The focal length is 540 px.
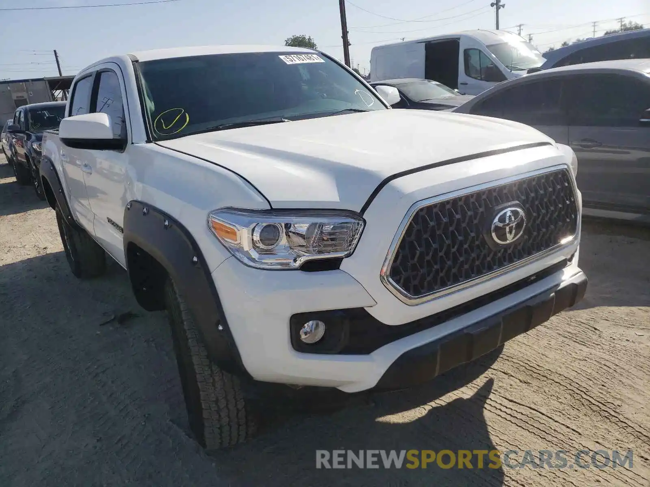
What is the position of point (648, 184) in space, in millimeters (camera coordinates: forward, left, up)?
(4332, -2605, 479)

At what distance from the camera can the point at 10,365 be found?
11.3 feet

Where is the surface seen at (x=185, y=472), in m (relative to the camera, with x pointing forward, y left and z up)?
(2.33, 0.61, -0.99)

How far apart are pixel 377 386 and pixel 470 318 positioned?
0.45 metres

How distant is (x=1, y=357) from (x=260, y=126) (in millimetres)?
2358

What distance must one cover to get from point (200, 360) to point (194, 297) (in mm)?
334

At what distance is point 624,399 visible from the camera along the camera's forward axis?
2545mm

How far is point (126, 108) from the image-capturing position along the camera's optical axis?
2936 millimetres

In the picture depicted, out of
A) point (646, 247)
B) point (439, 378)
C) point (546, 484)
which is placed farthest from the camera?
point (646, 247)

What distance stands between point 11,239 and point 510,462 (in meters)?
6.82

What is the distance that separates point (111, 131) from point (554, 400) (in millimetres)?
2545

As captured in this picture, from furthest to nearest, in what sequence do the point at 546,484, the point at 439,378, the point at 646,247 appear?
the point at 646,247
the point at 439,378
the point at 546,484

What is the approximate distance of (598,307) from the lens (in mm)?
3480

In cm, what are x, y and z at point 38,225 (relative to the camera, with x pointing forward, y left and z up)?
(766, 407, 25)

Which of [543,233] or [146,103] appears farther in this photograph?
[146,103]

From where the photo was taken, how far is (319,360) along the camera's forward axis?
1849 mm

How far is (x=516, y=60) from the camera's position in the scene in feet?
39.6

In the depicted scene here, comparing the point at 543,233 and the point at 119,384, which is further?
the point at 119,384

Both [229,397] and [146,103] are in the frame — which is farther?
[146,103]

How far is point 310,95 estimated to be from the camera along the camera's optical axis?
3.38 metres

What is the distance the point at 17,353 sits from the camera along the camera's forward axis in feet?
11.8

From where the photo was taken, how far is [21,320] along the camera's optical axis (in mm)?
4160

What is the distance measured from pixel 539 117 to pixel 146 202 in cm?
406
